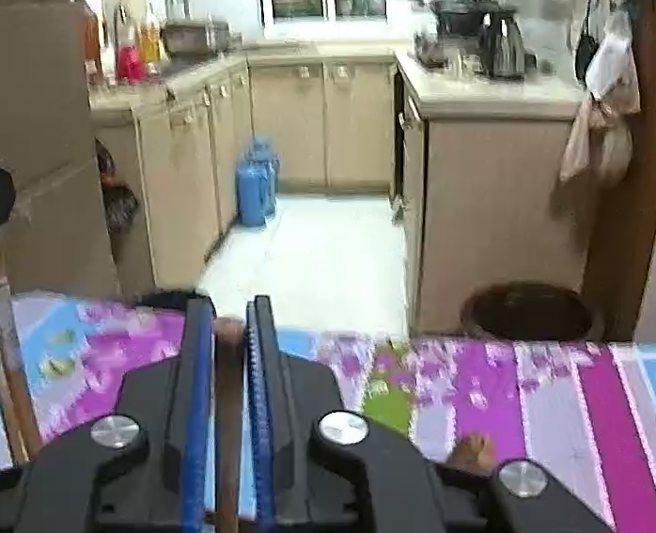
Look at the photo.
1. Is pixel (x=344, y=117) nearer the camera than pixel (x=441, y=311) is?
no
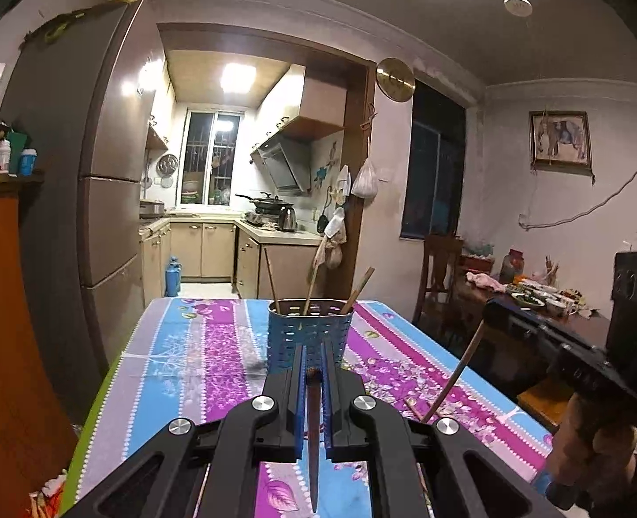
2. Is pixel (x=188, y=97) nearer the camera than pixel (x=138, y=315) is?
no
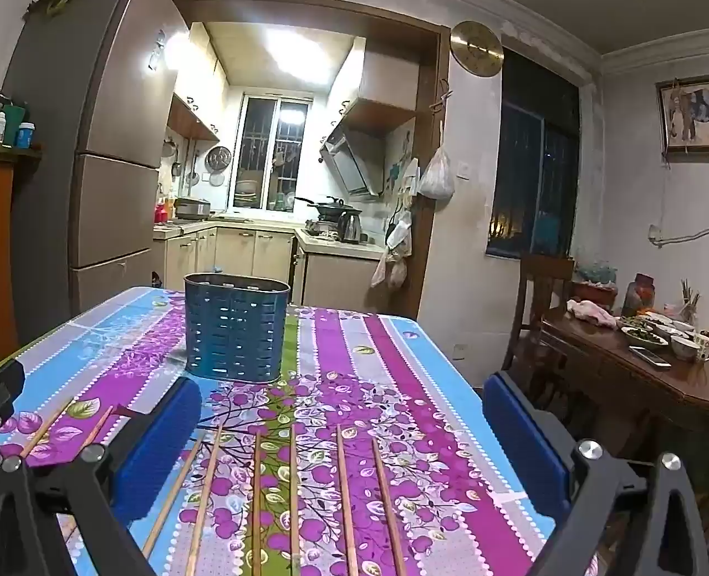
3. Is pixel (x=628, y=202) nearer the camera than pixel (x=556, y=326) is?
no
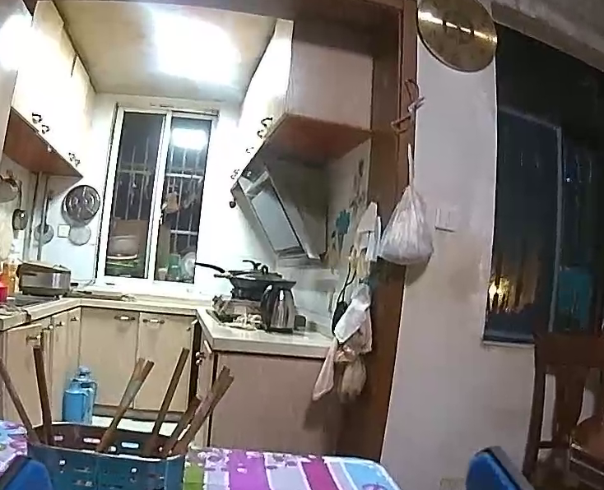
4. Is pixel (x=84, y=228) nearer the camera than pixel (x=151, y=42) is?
no
